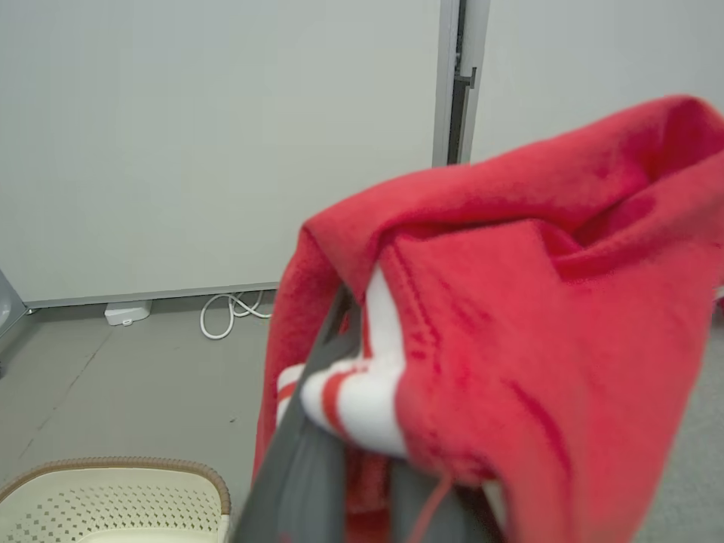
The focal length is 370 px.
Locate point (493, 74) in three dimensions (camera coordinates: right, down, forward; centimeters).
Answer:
(22.4, -33.7, 61.4)

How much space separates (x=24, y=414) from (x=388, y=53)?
926 millimetres

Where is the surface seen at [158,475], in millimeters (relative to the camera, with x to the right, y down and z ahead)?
(-244, 245, 438)

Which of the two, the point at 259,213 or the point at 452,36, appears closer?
the point at 452,36

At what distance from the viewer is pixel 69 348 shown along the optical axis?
0.81 meters

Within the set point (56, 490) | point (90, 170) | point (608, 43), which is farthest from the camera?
point (90, 170)

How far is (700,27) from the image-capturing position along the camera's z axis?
559 millimetres

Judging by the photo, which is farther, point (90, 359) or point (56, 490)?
point (90, 359)

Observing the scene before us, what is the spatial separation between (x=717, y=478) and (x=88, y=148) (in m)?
0.89

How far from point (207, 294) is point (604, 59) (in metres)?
0.91

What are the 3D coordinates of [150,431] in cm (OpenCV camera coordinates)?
(-36.9, 27.9, 63.9)

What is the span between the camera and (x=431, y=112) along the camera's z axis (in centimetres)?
64.9

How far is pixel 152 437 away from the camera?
0.63m

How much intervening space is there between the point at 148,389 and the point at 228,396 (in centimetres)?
16.5

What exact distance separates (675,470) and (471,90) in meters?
0.61

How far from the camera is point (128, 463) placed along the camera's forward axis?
0.43m

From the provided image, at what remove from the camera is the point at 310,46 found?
581mm

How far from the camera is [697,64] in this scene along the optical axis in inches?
23.28

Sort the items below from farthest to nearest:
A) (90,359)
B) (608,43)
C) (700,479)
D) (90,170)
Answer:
(90,359) → (90,170) → (608,43) → (700,479)

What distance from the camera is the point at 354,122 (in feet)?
2.14

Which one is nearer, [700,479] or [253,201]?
[700,479]

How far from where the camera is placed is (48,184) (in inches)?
26.86

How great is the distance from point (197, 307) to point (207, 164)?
384 mm
